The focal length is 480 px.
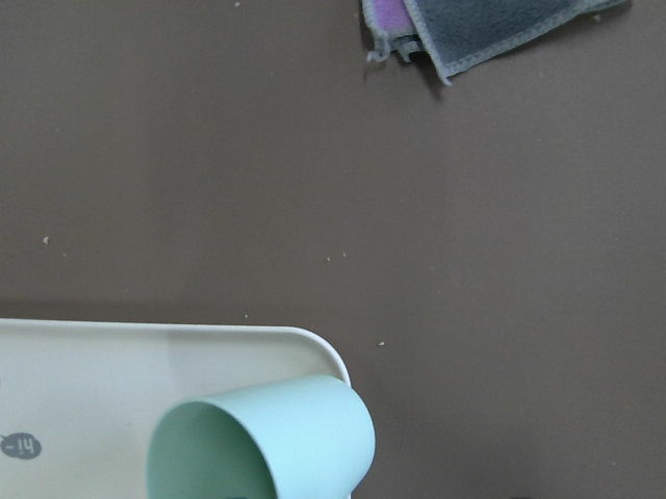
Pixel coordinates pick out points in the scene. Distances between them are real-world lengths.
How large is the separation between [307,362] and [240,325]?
0.137 ft

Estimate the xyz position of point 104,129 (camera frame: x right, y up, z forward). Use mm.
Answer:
(-134, 69, 280)

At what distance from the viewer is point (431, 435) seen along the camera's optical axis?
0.252m

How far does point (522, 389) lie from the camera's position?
0.245 meters

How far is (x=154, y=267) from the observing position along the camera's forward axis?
0.907 feet

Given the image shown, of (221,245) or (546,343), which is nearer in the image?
(546,343)

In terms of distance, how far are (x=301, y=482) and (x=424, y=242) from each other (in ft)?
0.425

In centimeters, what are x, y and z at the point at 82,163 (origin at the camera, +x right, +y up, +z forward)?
(-14.8, 5.0, 28.3)

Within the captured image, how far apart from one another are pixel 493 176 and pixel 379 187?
0.192 feet

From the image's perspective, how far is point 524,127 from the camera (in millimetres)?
243

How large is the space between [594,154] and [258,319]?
0.193 metres

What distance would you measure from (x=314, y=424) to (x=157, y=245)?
0.462 feet

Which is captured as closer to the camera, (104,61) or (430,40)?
(430,40)

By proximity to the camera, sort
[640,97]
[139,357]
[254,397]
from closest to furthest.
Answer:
[254,397], [640,97], [139,357]

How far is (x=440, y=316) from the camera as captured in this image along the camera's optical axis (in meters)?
0.251

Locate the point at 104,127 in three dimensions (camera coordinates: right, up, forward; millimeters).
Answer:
(-134, 70, 280)

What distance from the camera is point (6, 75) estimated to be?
0.290 metres

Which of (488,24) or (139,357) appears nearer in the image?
(488,24)

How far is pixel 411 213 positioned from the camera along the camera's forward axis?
0.253 meters

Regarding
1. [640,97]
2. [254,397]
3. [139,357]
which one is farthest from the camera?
[139,357]

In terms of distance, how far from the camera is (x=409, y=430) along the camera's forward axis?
25.4cm

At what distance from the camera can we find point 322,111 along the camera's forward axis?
26.0cm
